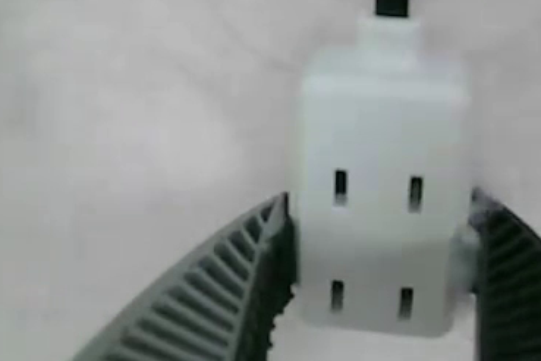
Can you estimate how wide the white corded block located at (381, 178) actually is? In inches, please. 1.1
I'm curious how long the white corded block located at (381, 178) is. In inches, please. 2.1
